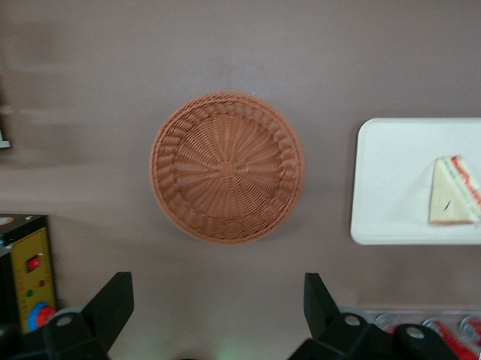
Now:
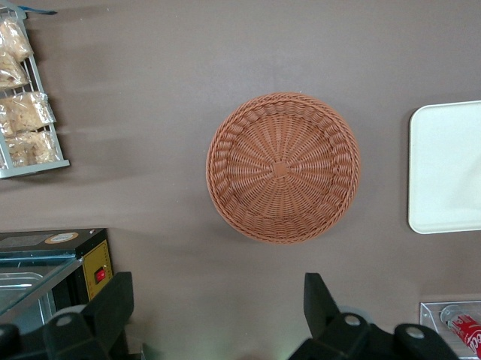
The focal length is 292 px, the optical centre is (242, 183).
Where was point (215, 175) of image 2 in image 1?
[159, 170]
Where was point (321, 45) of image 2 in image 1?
[276, 48]
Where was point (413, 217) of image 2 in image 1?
[355, 227]
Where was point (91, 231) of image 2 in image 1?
[28, 217]
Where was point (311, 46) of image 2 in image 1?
[266, 49]
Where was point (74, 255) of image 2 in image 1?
[2, 241]
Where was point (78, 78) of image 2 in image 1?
[23, 56]
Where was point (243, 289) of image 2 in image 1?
[184, 286]
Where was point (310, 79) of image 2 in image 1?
[264, 82]
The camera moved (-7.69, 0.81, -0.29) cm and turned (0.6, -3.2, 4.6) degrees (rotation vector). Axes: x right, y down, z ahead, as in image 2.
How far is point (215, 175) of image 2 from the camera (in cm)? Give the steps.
Same point in image 1: (159, 170)
Lens distortion: small
Without the rotation = (159, 170) rotated by (-0.6, 3.2, -4.6) degrees = (176, 179)
Shift in x = 176 - 215 = -39 px
Pixels from centre = 176 - 242 = -66 px
Depth = (focal length * move right - pixels from centre * move ahead) / shift = (292 * (-7.69) - (-66) * (-0.29)) / (-39) = (-2245.48 - 19.14) / (-39) = -2264.62 / (-39) = 58.1 cm
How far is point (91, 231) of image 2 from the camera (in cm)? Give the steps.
Same point in image 1: (28, 217)
Lens distortion: small
Without the rotation = (28, 217) rotated by (-0.6, 3.2, -4.6) degrees = (55, 235)
Shift in x = 55 - 91 = -36 px
Pixels from centre = 55 - 242 = -187 px
Depth = (focal length * move right - pixels from centre * move ahead) / shift = (292 * (-7.69) - (-187) * (-0.29)) / (-36) = (-2245.48 - 54.23) / (-36) = -2299.71 / (-36) = 63.9 cm
